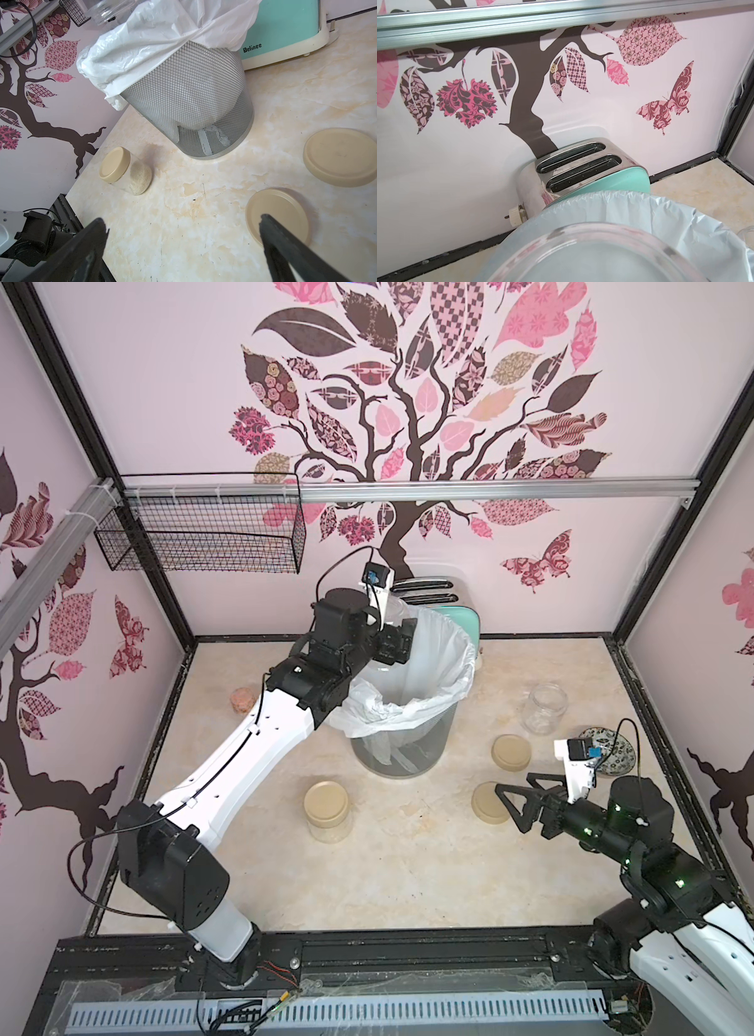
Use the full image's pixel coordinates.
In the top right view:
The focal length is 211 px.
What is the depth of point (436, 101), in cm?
33.1
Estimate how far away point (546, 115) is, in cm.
43.4
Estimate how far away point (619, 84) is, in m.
0.470
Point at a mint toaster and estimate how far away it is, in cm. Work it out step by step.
Location: (583, 173)
Endpoints: (517, 191), (635, 161)
Size in pixels = √((635 − 517)² + (191 − 161)²) = 122 px
True size ≈ 23.8 cm
Depth = focal length × true size ÷ size in pixels = 211 × 23.8 ÷ 122 = 41.2 cm
